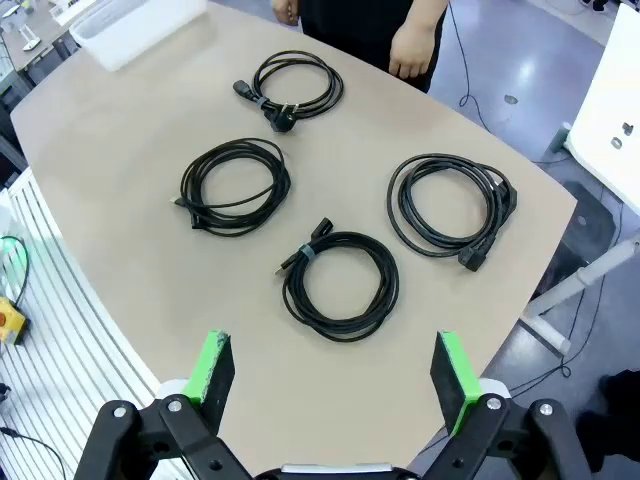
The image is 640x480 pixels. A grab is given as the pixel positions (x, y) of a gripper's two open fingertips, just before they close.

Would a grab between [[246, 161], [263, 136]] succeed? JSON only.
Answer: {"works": true}

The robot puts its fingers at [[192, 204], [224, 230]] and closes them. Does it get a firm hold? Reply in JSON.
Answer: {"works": false, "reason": "too_narrow"}

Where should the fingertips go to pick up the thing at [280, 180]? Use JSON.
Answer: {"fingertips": [[177, 216], [209, 198]]}

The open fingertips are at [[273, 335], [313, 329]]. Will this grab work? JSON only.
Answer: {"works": false, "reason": "finger_hits_object"}

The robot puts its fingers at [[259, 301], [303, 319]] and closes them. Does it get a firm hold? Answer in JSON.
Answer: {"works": false, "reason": "finger_hits_object"}

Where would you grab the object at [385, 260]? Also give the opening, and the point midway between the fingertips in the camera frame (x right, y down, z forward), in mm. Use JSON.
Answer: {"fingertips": [[275, 287], [315, 285]], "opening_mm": 49, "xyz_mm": [-31, 46, 445]}

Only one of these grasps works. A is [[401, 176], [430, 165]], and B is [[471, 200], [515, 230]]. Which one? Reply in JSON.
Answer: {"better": "B", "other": "too_narrow"}

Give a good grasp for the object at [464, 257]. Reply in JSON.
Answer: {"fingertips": [[387, 173], [420, 189]]}

